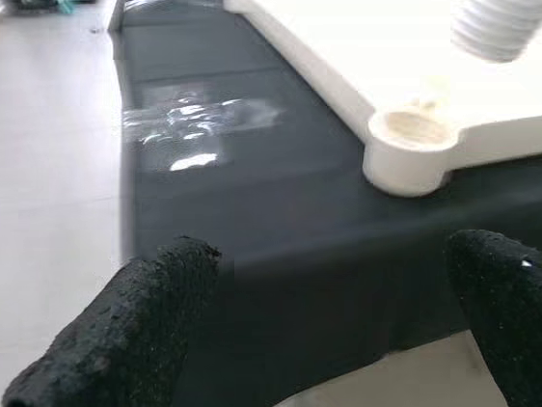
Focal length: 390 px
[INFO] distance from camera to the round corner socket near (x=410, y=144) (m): 0.249
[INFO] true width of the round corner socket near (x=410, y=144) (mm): 56
